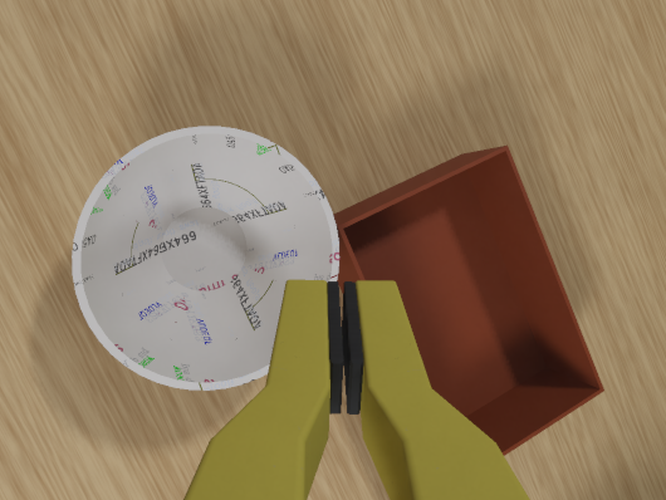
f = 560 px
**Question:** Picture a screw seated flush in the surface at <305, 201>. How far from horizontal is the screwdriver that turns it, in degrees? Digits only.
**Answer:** 25

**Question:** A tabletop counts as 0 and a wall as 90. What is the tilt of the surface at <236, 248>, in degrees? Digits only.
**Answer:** 0

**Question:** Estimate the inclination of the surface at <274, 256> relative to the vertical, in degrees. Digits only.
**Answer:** 32

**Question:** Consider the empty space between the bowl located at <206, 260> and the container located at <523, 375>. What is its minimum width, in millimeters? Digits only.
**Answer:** 8

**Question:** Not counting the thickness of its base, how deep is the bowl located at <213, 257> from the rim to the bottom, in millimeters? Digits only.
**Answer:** 55

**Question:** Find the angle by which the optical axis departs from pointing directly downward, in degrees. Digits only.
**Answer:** 17

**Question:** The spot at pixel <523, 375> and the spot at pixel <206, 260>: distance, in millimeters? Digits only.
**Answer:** 207

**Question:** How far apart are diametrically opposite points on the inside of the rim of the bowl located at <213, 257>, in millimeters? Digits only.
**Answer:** 108

